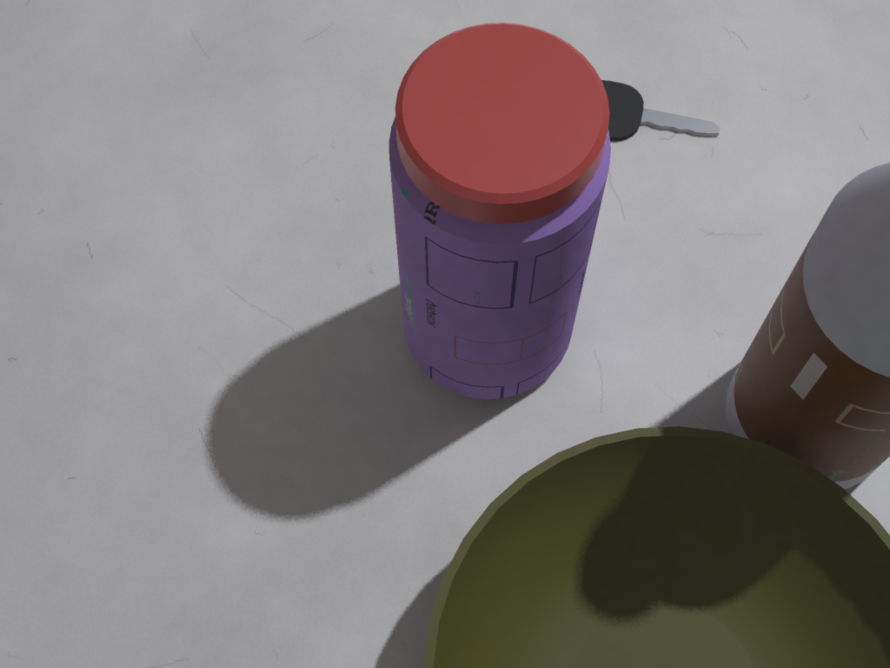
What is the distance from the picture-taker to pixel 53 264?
483mm

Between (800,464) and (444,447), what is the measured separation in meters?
0.126

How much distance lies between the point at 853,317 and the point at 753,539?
0.115m

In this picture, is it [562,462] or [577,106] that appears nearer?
[577,106]

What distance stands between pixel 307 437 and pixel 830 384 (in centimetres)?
18.7

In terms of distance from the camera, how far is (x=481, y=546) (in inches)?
15.64

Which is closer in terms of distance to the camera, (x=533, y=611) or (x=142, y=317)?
(x=533, y=611)

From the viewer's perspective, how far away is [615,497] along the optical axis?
1.380 feet

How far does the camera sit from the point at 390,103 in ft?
1.680

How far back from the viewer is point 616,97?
50.9 centimetres

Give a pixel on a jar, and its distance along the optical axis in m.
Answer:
[495, 203], 0.328 m

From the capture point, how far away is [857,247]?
328 millimetres

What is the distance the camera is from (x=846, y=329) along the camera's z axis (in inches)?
13.38

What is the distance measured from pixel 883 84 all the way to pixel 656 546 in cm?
22.4

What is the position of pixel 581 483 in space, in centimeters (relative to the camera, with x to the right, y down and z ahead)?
(4.5, 4.9, 41.3)

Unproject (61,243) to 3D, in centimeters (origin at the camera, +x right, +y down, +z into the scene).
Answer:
(-15.0, -3.5, 48.7)

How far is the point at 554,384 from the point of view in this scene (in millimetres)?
462

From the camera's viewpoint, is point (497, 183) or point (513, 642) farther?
point (513, 642)
